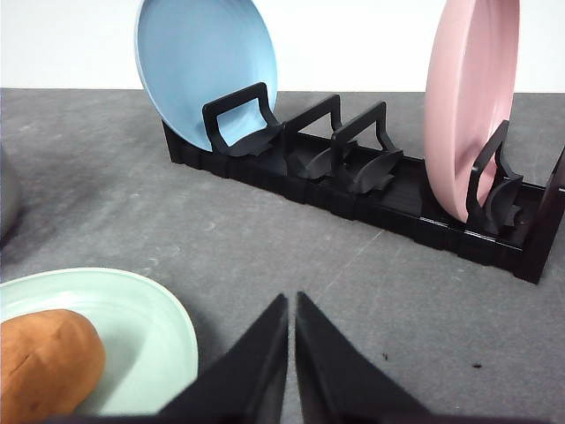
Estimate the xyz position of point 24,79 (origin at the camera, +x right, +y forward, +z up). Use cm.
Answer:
(-53.5, 80.4, 26.5)

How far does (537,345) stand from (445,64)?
0.183 metres

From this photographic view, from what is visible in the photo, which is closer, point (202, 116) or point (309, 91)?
point (202, 116)

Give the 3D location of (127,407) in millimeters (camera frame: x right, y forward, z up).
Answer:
(-90, 222, -109)

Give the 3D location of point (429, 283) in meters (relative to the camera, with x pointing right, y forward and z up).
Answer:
(0.104, 0.299, -0.055)

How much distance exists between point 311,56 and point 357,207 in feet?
1.359

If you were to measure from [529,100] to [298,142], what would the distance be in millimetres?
389

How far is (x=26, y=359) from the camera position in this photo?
18.8 centimetres

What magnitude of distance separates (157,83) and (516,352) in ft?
1.272

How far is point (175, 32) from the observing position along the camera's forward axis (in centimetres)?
43.3

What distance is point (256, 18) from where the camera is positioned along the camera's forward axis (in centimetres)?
49.8

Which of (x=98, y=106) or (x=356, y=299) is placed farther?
(x=98, y=106)

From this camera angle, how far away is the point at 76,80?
2.583ft

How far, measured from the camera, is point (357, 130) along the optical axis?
1.250 ft

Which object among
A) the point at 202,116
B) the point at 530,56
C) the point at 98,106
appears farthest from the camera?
the point at 98,106

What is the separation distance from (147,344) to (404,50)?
23.49 inches

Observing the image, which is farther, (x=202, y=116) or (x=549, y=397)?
(x=202, y=116)

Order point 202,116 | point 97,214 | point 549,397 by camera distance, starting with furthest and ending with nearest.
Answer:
point 202,116
point 97,214
point 549,397

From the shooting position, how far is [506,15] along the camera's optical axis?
0.336 metres

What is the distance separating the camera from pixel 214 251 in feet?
1.117

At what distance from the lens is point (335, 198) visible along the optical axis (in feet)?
1.220

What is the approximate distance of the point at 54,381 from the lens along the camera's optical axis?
19.5cm

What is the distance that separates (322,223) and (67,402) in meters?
0.236
